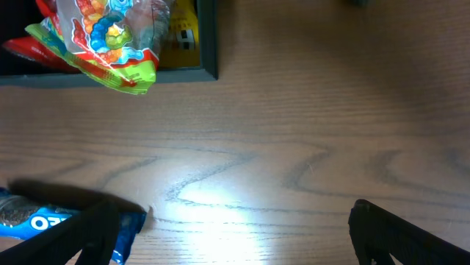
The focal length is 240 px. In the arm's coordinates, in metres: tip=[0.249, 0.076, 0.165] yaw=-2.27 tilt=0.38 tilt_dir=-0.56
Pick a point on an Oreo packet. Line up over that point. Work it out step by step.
Oreo packet: at (28, 217)
Going straight down, the gripper lands at: (242, 154)
Error right in the image ≈ -0.229 m
Error up in the image ≈ -0.067 m
Image right, in the arm's axes = (cos(yaw), sin(yaw)) = (cos(-2.27), sin(-2.27)) = (-0.644, -0.765)
Image up, in the arm's axes = (-sin(yaw), cos(yaw)) = (0.765, -0.644)
Move = error right × image right + error up × image up = -0.229 × (-0.644, -0.765) + (-0.067) × (0.765, -0.644) = (0.096, 0.218) m
Target = tip + move = (0.249, 0.076) + (0.096, 0.218) = (0.345, 0.294) m
Distance to move = √(0.096² + 0.218²) = 0.238 m
Lined up before moving (within 0.02 m)? 0.238 ≥ 0.02, so no
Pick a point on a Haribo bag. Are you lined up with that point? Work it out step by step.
Haribo bag: at (103, 36)
Going straight down, the gripper lands at: (242, 154)
Error right in the image ≈ -0.101 m
Error up in the image ≈ 0.100 m
Image right, in the arm's axes = (cos(yaw), sin(yaw)) = (cos(-2.27), sin(-2.27)) = (-0.644, -0.765)
Image up, in the arm's axes = (-sin(yaw), cos(yaw)) = (0.765, -0.644)
Move = error right × image right + error up × image up = -0.101 × (-0.644, -0.765) + 0.100 × (0.765, -0.644) = (0.142, 0.013) m
Target = tip + move = (0.249, 0.076) + (0.142, 0.013) = (0.391, 0.089) m
Distance to move = √(0.142² + 0.013²) = 0.143 m
Lined up (within 0.02 m)? 0.143 ≥ 0.02, so no
